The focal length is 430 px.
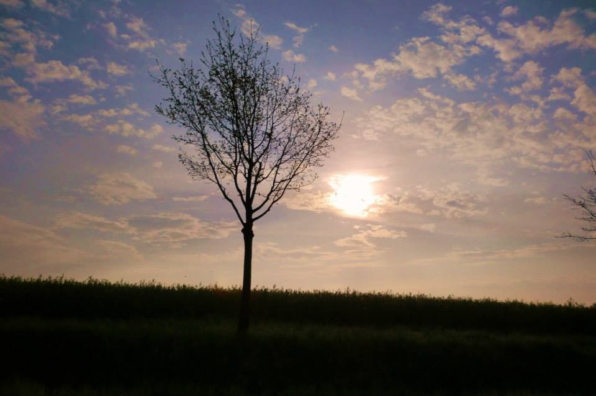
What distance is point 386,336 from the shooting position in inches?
818

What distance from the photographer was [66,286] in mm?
28297

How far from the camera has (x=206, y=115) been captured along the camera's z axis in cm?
2203

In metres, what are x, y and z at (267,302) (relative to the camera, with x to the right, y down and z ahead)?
(-2.20, 7.49, 30.88)

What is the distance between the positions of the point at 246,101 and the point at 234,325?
11.8 m

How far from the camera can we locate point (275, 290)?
106ft

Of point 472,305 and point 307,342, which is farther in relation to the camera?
point 472,305

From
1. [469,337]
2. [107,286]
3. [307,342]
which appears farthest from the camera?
[107,286]

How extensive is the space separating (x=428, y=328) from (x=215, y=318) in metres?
13.9

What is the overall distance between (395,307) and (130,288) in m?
18.9

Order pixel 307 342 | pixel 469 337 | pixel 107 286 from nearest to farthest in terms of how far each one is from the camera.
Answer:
pixel 307 342
pixel 469 337
pixel 107 286

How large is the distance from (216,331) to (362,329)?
8.53 m

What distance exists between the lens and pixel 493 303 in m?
34.0

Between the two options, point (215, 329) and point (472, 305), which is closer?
point (215, 329)

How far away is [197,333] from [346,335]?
22.7 feet

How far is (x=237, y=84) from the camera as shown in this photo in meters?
21.7

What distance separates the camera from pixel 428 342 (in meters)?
20.3

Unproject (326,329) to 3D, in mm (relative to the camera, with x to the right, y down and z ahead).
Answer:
(1565, 7275, 23891)

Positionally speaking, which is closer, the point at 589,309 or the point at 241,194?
the point at 241,194

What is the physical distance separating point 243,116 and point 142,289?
600 inches

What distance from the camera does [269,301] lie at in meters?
30.9

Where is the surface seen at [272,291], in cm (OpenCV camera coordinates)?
(-193, 698, 3222)

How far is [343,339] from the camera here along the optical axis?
1967cm
